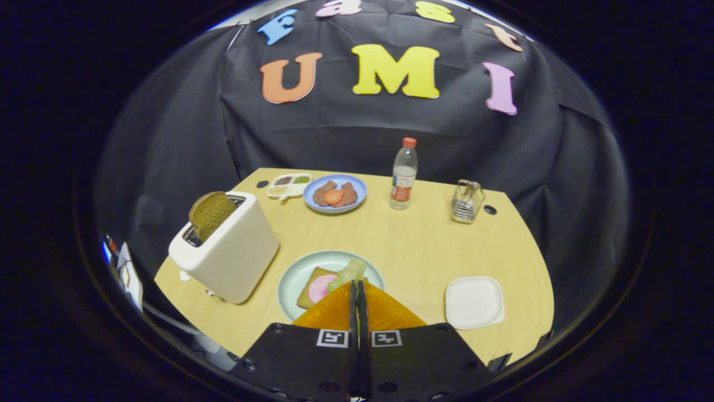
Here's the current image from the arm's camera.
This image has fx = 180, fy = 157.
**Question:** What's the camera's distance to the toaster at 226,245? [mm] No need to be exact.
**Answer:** 223 millimetres.

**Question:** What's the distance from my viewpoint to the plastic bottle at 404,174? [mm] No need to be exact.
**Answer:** 463 millimetres.

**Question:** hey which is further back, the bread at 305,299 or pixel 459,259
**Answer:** Pixel 459,259.

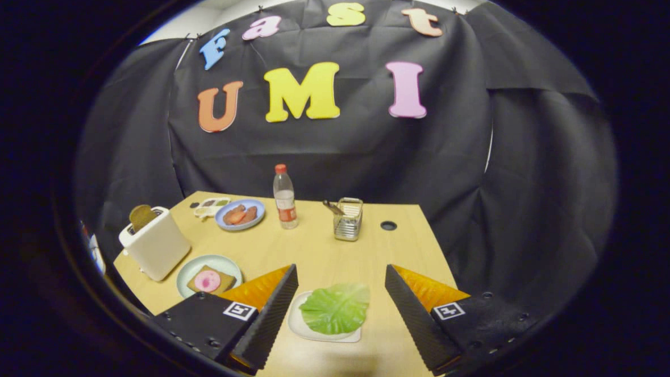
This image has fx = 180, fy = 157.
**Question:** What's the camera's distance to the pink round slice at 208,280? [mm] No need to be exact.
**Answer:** 302 millimetres.

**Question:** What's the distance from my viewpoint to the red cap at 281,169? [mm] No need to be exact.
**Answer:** 502 millimetres.

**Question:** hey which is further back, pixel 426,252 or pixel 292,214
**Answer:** Pixel 292,214.

